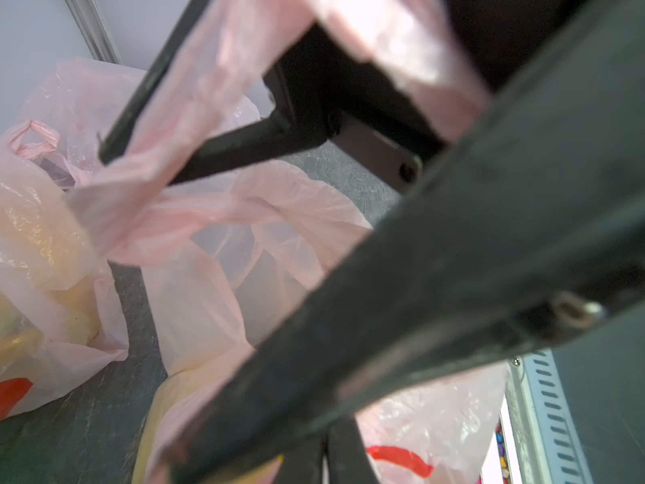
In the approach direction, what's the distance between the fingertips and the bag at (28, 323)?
Roughly 4.3 in.

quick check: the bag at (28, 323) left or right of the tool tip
Left.

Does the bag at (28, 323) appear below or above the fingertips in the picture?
Above.

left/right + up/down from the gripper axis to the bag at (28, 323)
Left by 9.5 in; down by 2.9 in.

